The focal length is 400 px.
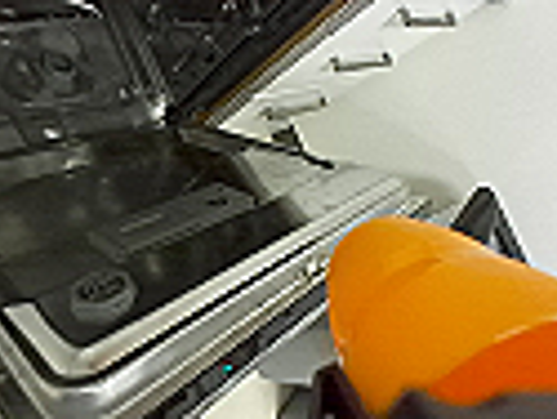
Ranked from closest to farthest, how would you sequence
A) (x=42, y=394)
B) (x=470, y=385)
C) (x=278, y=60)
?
(x=470, y=385) → (x=42, y=394) → (x=278, y=60)

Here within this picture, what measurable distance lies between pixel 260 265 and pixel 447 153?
2.769ft

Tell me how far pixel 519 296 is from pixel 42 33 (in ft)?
3.219

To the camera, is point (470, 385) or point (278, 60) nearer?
point (470, 385)

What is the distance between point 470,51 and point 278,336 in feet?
2.859

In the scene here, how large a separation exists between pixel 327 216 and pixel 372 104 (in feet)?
2.494

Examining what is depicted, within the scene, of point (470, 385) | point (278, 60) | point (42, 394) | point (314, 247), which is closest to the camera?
point (470, 385)

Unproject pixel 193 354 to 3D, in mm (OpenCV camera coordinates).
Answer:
(-73, 124, 346)

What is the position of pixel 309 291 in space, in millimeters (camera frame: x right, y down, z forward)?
(34, 91, 445)

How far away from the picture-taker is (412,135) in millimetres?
1120

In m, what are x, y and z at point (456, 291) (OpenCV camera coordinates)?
(0.055, 0.025, 0.124)

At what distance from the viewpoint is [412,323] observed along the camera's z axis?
4.90 inches

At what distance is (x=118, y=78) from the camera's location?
2.969ft

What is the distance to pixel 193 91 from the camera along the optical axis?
36.01 inches

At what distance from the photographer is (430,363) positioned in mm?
114

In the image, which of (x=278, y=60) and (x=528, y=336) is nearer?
(x=528, y=336)

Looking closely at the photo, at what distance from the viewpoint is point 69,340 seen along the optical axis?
0.318 metres

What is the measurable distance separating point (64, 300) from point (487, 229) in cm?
83.1

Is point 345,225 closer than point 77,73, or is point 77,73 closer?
point 345,225

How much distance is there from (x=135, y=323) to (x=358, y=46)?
73.4cm

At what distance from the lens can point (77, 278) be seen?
0.391 metres

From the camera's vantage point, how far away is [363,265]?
0.524 ft

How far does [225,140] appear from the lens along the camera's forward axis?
0.830 m
